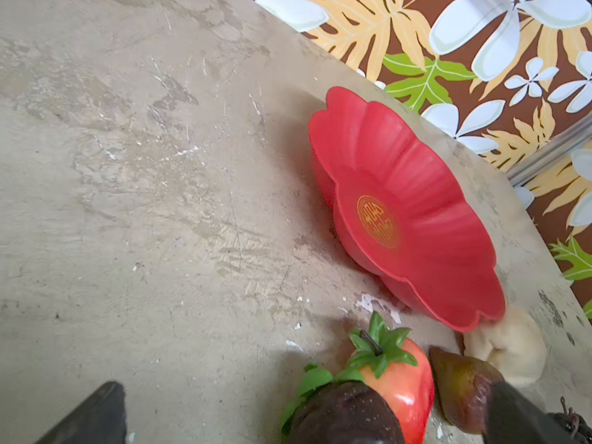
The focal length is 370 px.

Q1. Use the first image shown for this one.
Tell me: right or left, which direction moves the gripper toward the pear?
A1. right

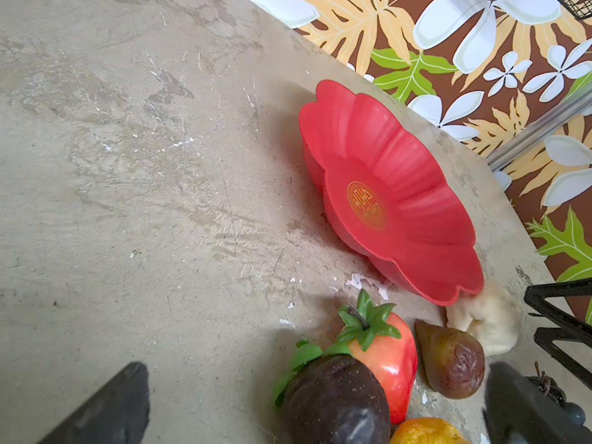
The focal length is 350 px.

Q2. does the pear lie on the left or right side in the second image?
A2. right

